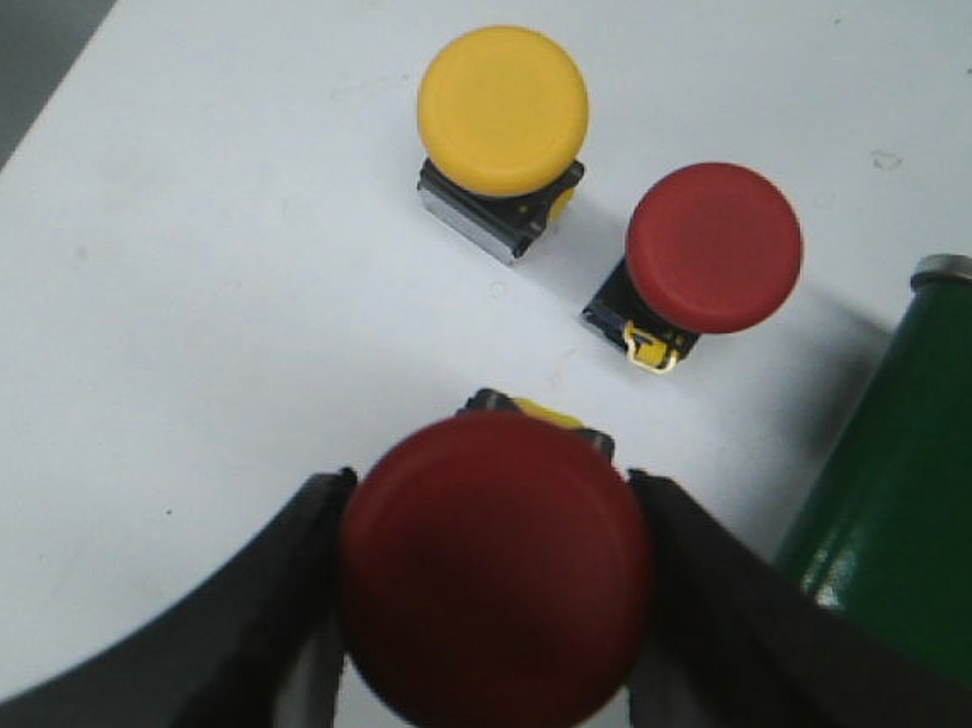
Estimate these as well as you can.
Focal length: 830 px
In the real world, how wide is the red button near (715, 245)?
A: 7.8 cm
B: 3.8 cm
B
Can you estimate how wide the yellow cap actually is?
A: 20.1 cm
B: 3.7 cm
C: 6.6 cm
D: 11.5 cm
B
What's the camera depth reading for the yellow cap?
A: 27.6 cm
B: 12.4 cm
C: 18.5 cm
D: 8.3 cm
C
